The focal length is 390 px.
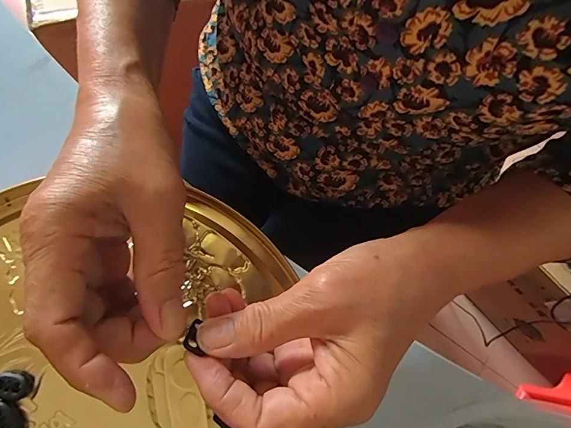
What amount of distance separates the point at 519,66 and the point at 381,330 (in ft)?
0.444

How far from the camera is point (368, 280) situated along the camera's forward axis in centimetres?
17.8

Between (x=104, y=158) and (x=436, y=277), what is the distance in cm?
16.2

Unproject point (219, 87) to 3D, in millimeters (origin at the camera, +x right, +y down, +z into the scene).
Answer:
(-65, -123, 380)

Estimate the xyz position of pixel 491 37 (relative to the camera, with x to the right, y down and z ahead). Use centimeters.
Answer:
(9.5, -8.2, 18.7)

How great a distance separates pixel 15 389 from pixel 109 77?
193 millimetres

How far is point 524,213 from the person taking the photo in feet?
0.747

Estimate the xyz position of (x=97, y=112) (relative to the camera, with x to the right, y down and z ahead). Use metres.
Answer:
(-0.089, -0.048, 0.180)

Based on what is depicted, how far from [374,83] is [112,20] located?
0.158 m

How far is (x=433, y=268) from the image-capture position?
7.42 inches

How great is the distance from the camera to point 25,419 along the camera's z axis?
9.05 inches

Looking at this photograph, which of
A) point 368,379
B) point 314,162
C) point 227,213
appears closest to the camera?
point 368,379

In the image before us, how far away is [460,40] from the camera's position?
19.9 cm

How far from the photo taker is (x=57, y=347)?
14.3 cm

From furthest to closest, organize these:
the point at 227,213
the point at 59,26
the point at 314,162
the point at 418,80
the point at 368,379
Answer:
the point at 59,26 > the point at 314,162 > the point at 227,213 > the point at 418,80 > the point at 368,379

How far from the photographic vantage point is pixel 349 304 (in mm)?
173

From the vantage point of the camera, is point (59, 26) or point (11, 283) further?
point (59, 26)

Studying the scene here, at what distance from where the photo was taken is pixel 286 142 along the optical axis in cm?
33.6

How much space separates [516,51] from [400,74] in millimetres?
64

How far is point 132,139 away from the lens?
17.7 centimetres

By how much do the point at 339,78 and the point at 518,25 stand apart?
109mm

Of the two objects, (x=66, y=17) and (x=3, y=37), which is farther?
(x=66, y=17)

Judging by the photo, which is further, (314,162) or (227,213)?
(314,162)
